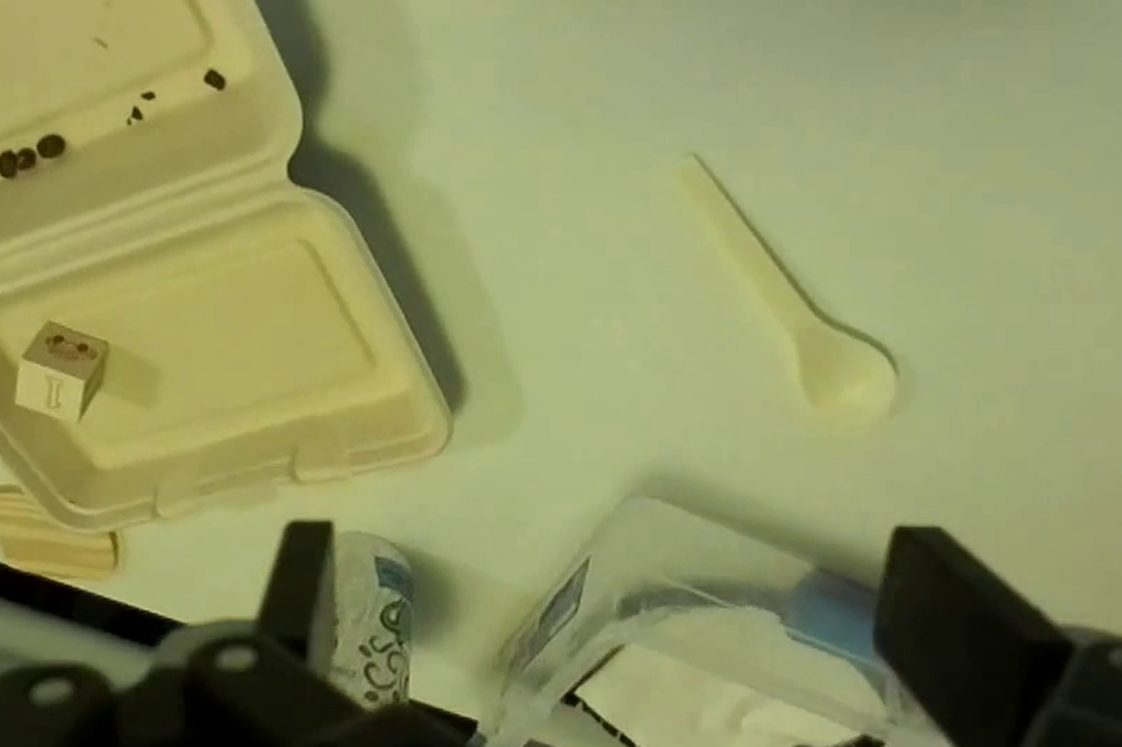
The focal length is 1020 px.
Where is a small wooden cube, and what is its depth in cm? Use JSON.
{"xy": [63, 360], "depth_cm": 46.7}
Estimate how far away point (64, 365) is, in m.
0.465
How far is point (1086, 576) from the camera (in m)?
0.490
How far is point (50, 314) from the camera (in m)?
0.478
